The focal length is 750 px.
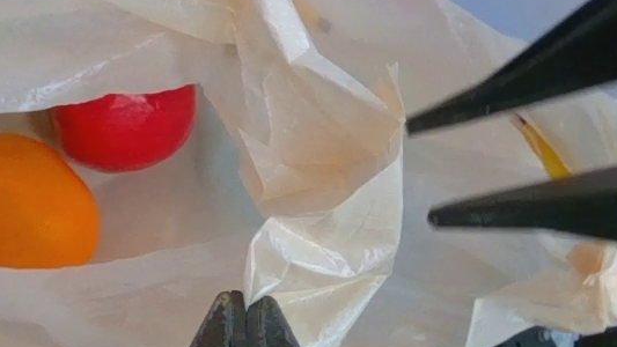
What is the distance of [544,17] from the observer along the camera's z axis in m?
0.741

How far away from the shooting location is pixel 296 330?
15.5 centimetres

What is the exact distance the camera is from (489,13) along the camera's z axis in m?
0.765

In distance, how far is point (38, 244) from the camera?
30.1cm

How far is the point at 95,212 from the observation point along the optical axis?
1.105 ft

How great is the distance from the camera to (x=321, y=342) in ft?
0.517

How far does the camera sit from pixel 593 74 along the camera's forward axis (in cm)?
20.7

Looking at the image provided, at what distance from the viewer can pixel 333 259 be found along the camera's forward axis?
0.157 metres

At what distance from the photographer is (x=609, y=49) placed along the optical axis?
201mm
